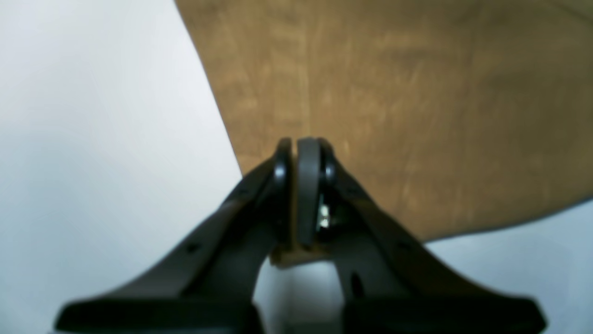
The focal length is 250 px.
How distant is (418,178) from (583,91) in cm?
8.9

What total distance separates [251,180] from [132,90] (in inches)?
3.53

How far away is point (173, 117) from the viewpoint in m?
0.129

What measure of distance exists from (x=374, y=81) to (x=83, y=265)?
18.7 centimetres

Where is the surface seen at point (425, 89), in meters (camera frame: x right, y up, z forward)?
(0.063, 0.041, 0.128)

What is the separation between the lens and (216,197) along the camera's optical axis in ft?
0.434

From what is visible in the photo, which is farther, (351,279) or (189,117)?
(189,117)

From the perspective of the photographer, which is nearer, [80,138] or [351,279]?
[351,279]

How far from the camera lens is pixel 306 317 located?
0.135 metres

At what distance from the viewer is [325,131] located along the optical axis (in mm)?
132

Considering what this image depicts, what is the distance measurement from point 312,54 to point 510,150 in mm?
111

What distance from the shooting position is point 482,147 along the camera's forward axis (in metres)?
0.129

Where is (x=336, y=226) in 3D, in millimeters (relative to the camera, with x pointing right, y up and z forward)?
(13, -21, 93)

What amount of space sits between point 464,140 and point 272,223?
108 millimetres

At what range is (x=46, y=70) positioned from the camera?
5.12 inches

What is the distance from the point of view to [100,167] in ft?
0.437

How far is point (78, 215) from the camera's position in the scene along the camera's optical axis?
0.136m

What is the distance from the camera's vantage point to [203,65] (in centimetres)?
12.7

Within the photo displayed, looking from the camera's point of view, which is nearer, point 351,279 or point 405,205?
point 351,279

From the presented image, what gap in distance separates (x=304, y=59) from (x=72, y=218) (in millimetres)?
152

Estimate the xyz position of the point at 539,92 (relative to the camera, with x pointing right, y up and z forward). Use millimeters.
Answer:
(119, 39, 124)
